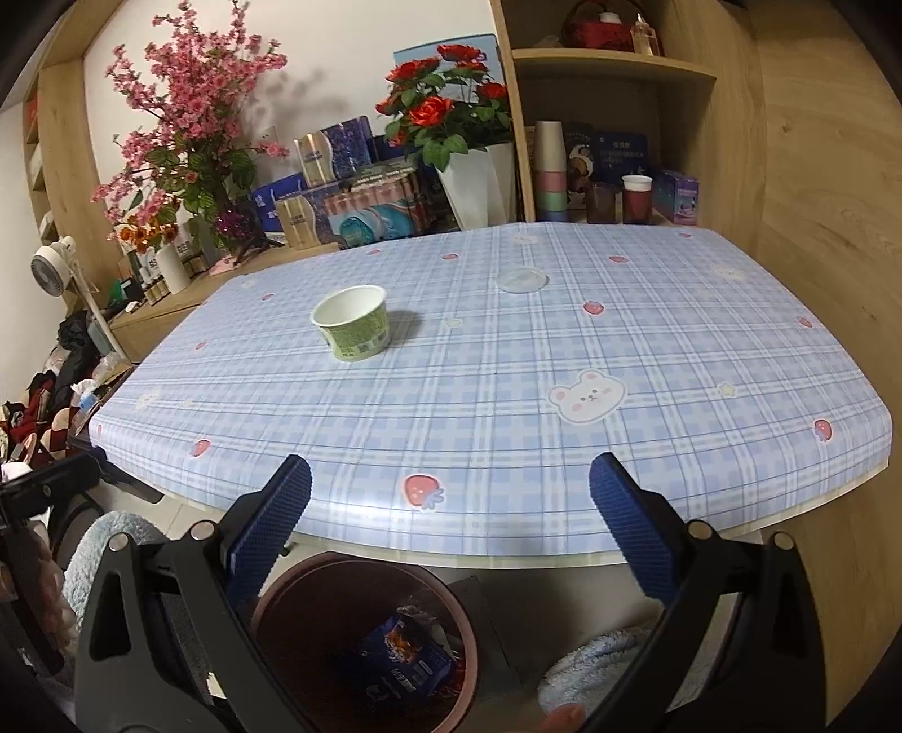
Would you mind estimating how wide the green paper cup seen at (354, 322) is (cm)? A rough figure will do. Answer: ~7 centimeters
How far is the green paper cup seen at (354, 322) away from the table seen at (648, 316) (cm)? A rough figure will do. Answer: ~31 centimeters
